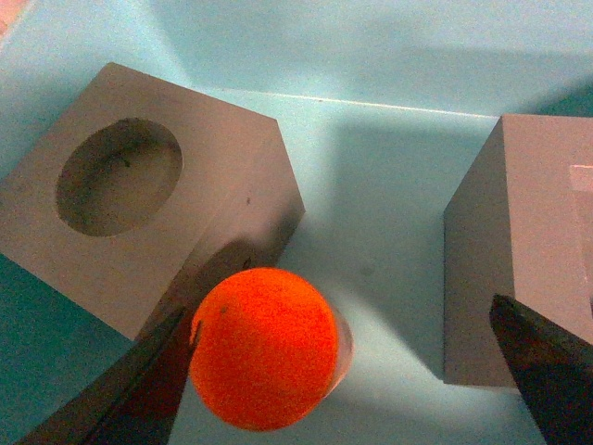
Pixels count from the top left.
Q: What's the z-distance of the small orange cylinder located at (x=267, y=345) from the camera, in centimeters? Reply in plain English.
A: The small orange cylinder located at (x=267, y=345) sits 11.1 centimeters from the camera.
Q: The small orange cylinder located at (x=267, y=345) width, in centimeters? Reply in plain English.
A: In reality, the small orange cylinder located at (x=267, y=345) is 4.7 centimeters wide.
